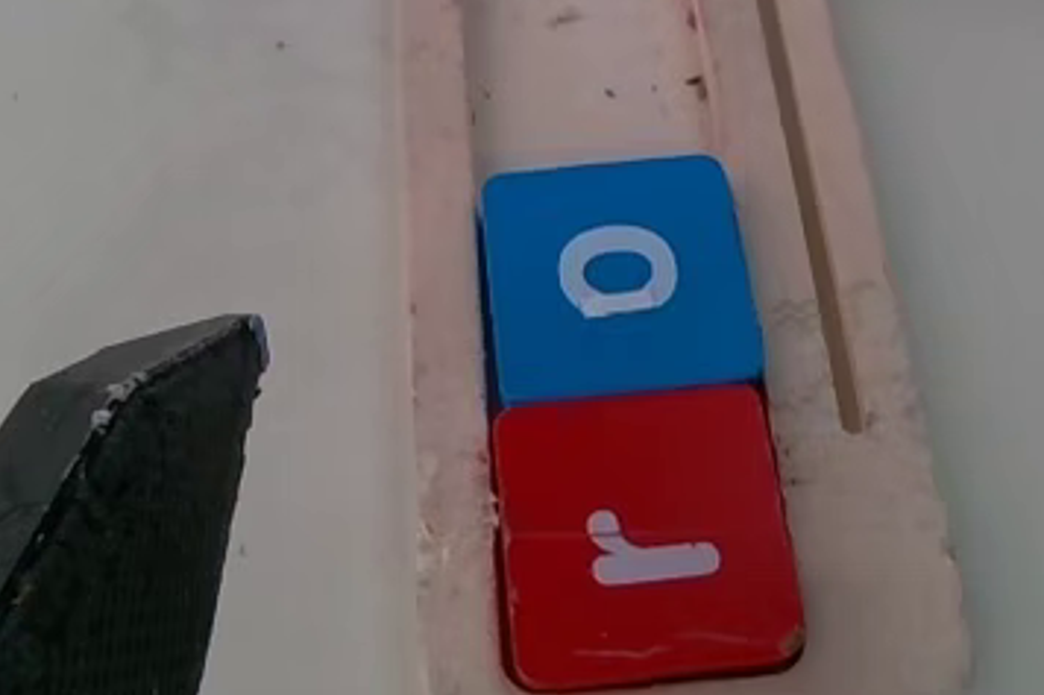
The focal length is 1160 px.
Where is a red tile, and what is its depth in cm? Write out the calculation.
Pixel: (646, 546)
Edge pixels: (631, 396), (659, 679)
Size in the image = √((659 - 631)² + (679 - 396)²) = 284 px
Real size ≈ 3.0 cm
Distance = focal length · real size / size in the image = 1160 · 3.0 / 284 = 12.3 cm
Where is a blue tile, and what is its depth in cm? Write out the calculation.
Pixel: (620, 294)
Edge pixels: (488, 292), (744, 264)
Size in the image = √((744 - 488)² + (292 - 264)²) = 258 px
Real size ≈ 3.1 cm
Distance = focal length · real size / size in the image = 1160 · 3.1 / 258 = 13.9 cm
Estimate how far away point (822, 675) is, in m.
0.122
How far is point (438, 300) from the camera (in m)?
0.144
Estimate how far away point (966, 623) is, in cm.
12.7
